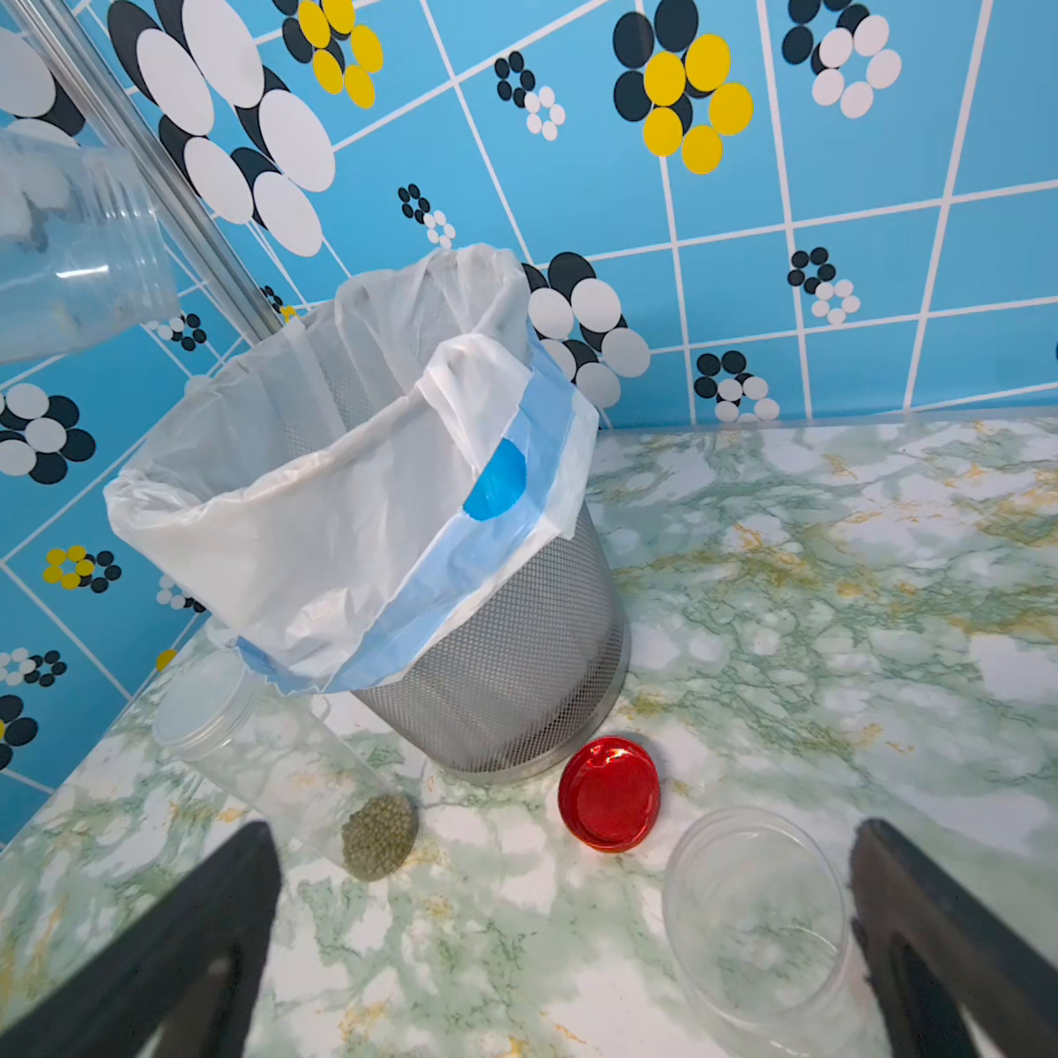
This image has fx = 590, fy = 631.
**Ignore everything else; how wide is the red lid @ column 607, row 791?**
2.5 in.

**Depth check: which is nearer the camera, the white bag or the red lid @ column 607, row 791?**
The white bag.

